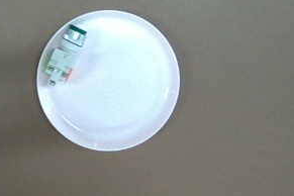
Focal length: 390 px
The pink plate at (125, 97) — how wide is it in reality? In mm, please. The pink plate at (125, 97): about 187 millimeters.
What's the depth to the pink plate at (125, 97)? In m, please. 0.527 meters, roughly.
